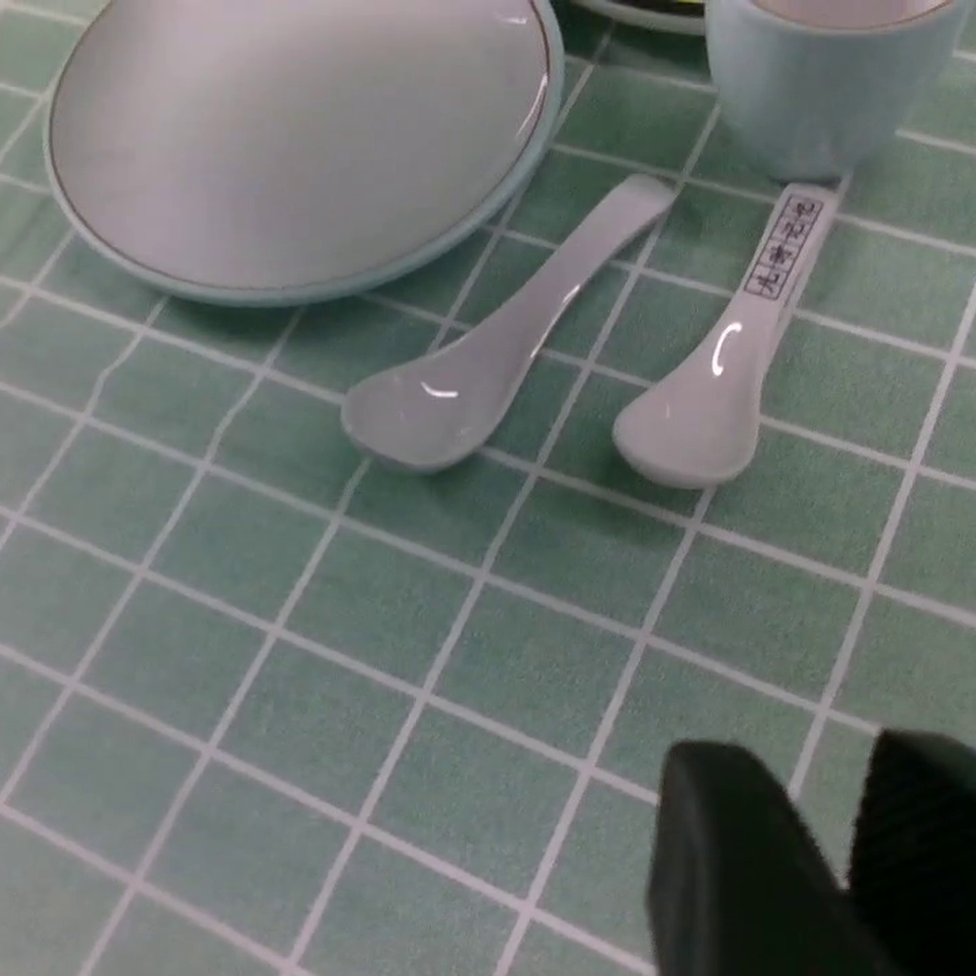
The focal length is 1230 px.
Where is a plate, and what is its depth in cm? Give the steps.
Pixel: (297, 140)
Endpoints: (48, 152), (544, 152)
Span in pixels = 544 − 48 = 496 px
Real span ≈ 17.4 cm
Distance = focal length × real span ÷ span in pixels = 1230 × 17.4 ÷ 496 = 43.1 cm
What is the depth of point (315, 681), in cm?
34.9
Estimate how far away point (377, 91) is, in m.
0.435
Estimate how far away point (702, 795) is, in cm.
9.7
